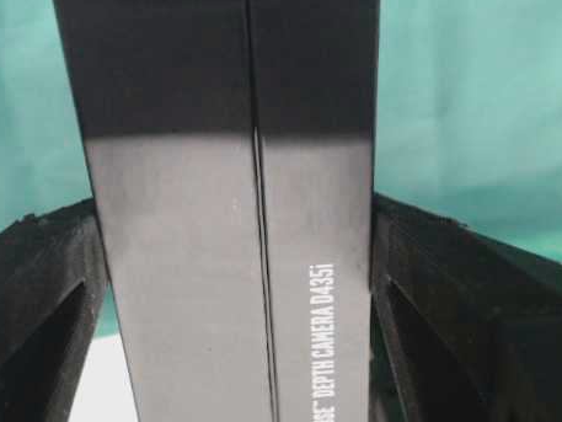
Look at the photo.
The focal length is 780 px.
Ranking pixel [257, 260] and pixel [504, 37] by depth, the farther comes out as pixel [504, 37].
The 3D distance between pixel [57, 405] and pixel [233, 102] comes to 0.060 metres.
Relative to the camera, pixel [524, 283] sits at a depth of 0.106 metres.
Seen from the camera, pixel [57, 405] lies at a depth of 0.133 metres.
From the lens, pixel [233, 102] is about 0.131 metres away.
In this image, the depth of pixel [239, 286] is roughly 0.154 metres.
